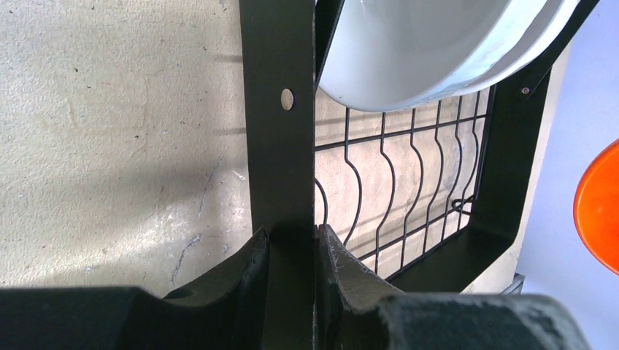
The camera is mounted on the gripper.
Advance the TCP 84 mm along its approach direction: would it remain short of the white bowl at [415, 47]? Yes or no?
No.

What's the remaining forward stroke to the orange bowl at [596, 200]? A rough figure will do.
Roughly 34 mm.

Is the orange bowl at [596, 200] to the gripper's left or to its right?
Right.

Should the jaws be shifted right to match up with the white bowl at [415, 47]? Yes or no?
Yes.

